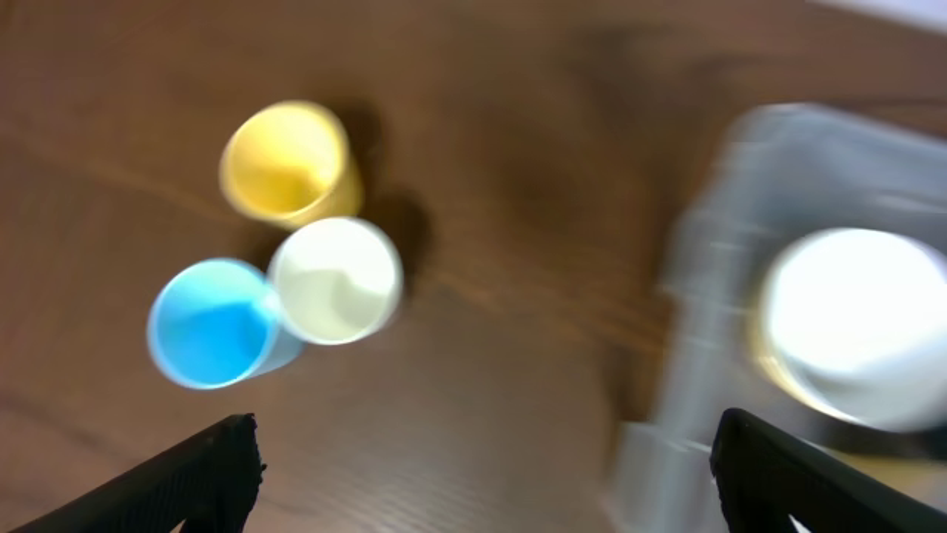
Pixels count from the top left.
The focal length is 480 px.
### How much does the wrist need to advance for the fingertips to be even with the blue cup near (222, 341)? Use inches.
8.3 inches

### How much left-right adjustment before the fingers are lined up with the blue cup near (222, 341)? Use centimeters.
18.1 centimeters to the left

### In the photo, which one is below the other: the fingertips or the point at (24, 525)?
the point at (24, 525)

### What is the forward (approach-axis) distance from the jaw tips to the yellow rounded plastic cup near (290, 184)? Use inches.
11.7 inches

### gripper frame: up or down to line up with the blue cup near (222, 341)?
down

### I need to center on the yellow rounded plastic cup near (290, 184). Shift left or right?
left

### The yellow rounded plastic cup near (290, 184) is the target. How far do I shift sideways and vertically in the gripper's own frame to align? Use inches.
5.8 inches to the left; 1.4 inches down

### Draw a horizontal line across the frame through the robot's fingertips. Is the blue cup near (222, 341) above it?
yes

